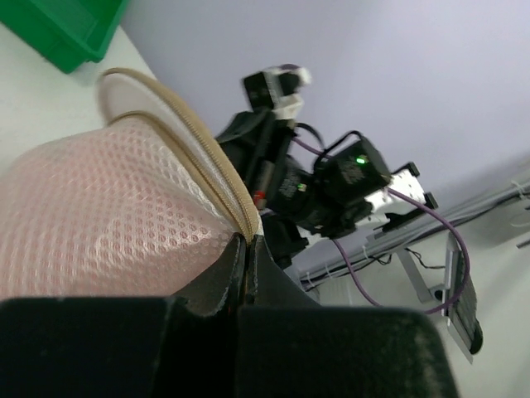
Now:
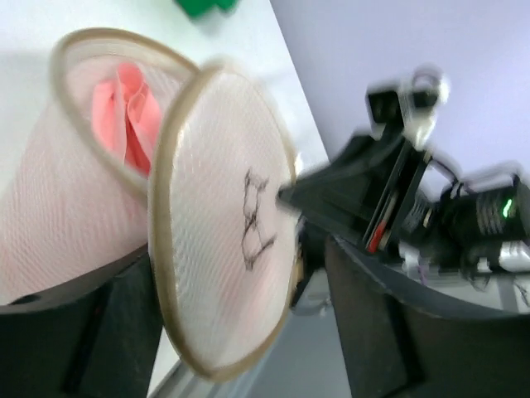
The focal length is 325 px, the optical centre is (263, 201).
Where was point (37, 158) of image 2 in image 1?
out of view
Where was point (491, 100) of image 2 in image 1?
[343, 108]
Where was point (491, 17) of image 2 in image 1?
[322, 47]
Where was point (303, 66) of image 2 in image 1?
hidden
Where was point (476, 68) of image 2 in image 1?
[324, 85]
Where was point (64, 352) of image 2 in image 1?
on the gripper
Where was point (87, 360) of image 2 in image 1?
on the gripper
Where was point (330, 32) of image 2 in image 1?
[204, 77]
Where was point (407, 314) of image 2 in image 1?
on the gripper
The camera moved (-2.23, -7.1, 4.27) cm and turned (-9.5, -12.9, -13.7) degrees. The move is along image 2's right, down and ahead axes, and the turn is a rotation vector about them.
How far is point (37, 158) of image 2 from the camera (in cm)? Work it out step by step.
Same point in image 1: out of view, so can't triangulate
Depth by eye ≈ 23.7 cm
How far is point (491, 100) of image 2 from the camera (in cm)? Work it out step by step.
Same point in image 1: (343, 108)
Lens distortion: small
Corrected for the turn = (343, 108) rotated by (9.5, 12.9, 13.7) degrees = (465, 69)
Disparity in y = 69 - 100 = -31 px
Pixels from centre = 69 - 201 = -132 px
Depth = (focal length * move down - pixels from centre * move ahead) / disparity = (325 * (-7.1) - (-132) * 4.27) / (-31) = (-2307.5 - (-563.64)) / (-31) = -1743.86 / (-31) = 56.3 cm
